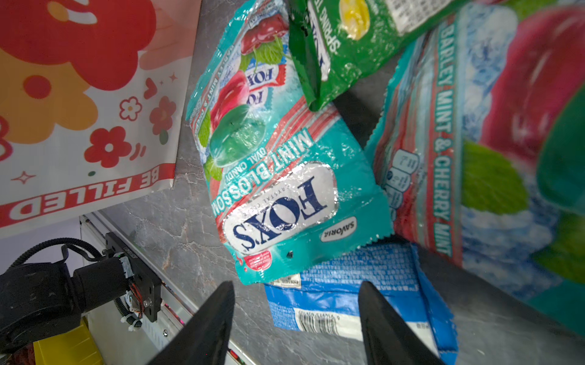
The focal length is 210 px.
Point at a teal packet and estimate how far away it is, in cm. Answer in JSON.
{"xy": [299, 206], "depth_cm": 12.2}
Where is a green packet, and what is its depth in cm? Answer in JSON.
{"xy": [348, 36], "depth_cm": 9.1}
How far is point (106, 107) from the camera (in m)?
0.157
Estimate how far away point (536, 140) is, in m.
0.064
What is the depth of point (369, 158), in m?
0.109
